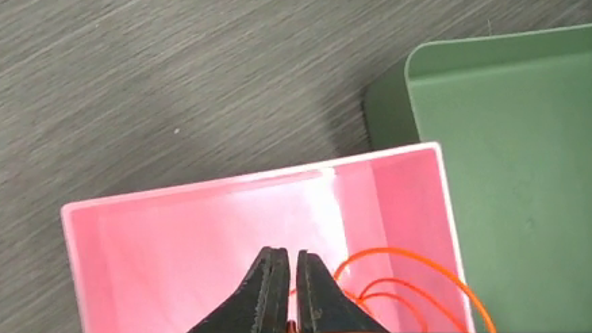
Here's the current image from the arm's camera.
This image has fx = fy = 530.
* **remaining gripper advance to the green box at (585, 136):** 6.1 inches
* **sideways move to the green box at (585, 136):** Right by 7.1 inches
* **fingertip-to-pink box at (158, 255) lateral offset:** Left by 2.6 inches
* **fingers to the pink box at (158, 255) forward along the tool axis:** 2.4 inches
